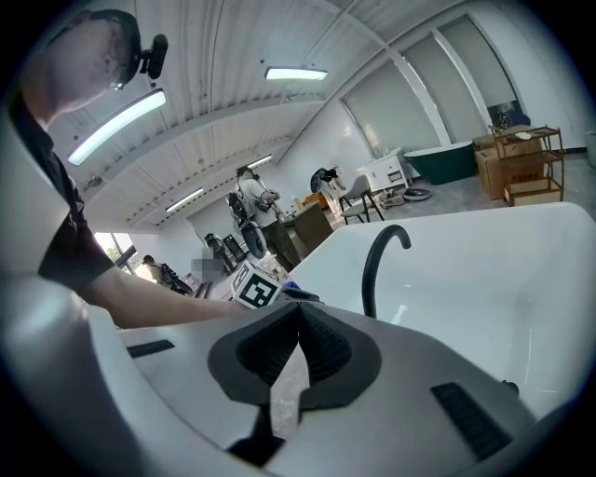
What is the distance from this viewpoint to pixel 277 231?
66.47 inches

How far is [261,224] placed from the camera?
1608mm

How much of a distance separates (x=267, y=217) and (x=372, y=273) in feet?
4.930

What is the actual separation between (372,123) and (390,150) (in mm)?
762

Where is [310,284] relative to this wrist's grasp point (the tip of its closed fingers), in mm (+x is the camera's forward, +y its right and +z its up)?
(829, 93, -314)

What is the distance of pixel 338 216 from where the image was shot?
347.3 centimetres

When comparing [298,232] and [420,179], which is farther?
[420,179]

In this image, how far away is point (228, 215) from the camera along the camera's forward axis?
4.890 m

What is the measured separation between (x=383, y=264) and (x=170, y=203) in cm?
487.8

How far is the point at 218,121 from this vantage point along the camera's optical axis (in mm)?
1770

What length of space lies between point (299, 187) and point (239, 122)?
3681 millimetres

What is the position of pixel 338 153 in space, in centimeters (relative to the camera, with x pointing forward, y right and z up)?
(366.1, 115.9, 224.9)

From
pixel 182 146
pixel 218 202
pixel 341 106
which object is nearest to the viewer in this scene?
pixel 182 146

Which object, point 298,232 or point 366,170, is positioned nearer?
point 298,232

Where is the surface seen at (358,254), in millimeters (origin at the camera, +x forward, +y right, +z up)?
(1009, 453, -176)

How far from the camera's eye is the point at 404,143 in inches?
92.17

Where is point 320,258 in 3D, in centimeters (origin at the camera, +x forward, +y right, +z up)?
(99.5, 16.4, -19.4)

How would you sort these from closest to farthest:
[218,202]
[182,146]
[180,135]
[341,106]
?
1. [180,135]
2. [182,146]
3. [341,106]
4. [218,202]

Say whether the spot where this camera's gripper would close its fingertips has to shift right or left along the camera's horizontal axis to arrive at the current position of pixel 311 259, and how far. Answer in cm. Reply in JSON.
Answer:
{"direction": "right", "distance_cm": 10.2}

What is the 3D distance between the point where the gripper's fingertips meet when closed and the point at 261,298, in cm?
15.1

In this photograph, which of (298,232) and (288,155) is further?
(288,155)

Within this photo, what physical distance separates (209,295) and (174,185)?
3040mm

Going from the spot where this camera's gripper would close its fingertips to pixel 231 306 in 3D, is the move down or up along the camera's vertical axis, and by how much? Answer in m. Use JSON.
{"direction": "down", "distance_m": 0.090}

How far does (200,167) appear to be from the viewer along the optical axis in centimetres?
302.6

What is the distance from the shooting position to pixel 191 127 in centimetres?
154.3

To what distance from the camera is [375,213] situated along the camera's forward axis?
242.1 cm

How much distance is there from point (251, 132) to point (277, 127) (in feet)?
2.776
